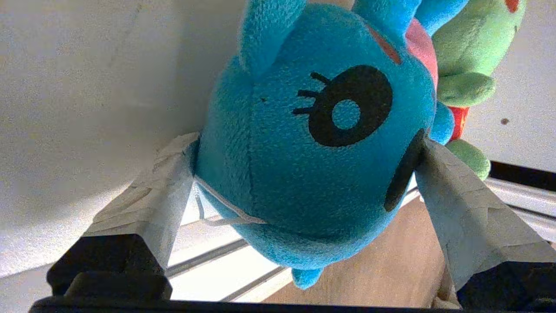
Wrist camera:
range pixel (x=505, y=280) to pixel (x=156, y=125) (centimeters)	13.0
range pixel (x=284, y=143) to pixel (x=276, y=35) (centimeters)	3.9
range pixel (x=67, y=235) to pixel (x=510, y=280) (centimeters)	14.3
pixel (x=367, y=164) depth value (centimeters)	11.3
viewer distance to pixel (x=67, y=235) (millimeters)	106
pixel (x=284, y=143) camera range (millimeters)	107
